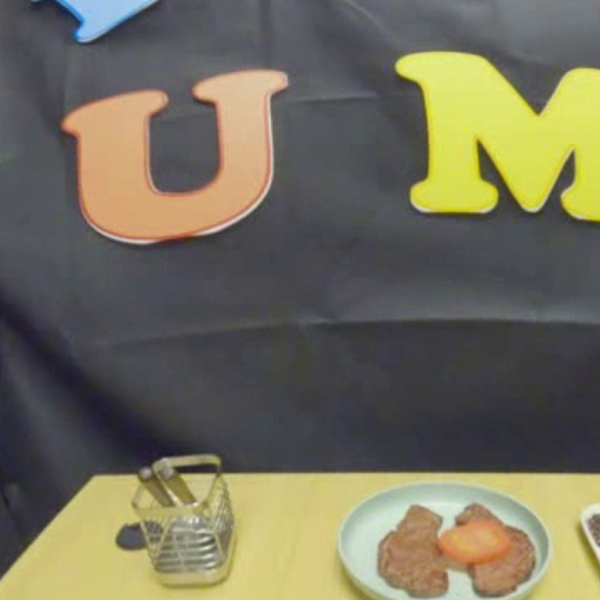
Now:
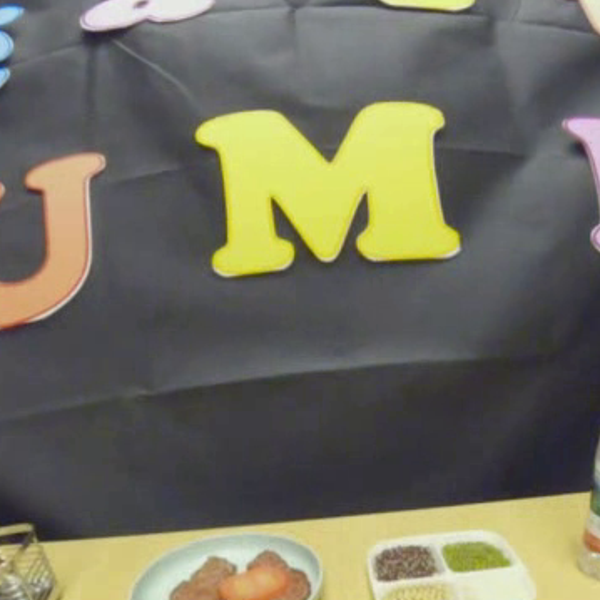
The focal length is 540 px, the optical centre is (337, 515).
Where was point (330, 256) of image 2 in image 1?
[534, 207]
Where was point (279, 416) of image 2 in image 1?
[473, 364]
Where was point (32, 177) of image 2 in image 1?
[201, 89]
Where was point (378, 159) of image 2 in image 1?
[586, 120]
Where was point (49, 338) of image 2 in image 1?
[216, 255]
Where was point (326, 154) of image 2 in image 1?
[534, 106]
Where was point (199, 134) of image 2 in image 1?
[399, 65]
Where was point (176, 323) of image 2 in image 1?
[362, 253]
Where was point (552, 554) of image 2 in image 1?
out of view
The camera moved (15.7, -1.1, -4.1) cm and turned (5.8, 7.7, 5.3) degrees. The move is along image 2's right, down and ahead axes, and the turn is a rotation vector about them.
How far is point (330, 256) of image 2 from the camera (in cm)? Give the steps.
Same point in image 1: (534, 207)
Lens distortion: too large to triangulate
Estimated depth: about 69.8 cm
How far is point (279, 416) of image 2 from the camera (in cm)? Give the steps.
Same point in image 1: (473, 364)
Lens distortion: too large to triangulate
Estimated depth: about 78.8 cm
